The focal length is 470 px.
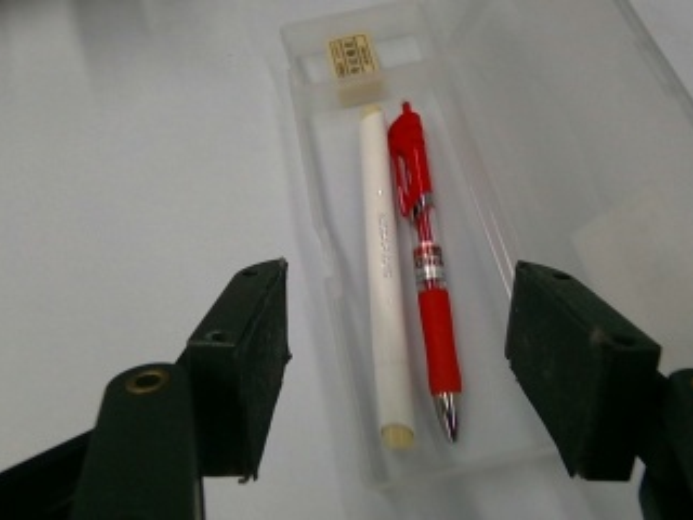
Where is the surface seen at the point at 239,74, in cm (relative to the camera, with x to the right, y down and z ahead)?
(-5.7, -9.8, 24.9)

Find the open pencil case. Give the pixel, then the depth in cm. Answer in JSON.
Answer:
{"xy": [501, 217], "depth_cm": 20.0}

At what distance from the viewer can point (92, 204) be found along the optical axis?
22.5 centimetres

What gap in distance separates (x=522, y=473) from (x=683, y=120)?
0.172 metres

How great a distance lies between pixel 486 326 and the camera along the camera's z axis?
18.2 centimetres

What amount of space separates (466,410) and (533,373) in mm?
89

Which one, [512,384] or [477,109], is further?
[477,109]

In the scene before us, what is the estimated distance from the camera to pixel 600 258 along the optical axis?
14.4 cm

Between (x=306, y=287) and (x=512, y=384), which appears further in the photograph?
(x=306, y=287)

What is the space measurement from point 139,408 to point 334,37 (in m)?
0.232

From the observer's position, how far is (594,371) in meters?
0.070

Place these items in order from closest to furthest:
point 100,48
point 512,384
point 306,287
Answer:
1. point 512,384
2. point 306,287
3. point 100,48

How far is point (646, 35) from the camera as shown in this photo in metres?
0.233

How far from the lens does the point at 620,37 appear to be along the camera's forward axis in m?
0.233

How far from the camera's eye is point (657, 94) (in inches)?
8.56

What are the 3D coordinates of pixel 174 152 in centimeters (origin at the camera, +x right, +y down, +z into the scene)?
(-8.5, -5.3, 23.3)

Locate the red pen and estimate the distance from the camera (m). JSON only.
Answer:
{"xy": [429, 269], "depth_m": 0.181}

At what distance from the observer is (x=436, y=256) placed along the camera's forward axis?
0.602 feet

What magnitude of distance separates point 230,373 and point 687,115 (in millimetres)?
237
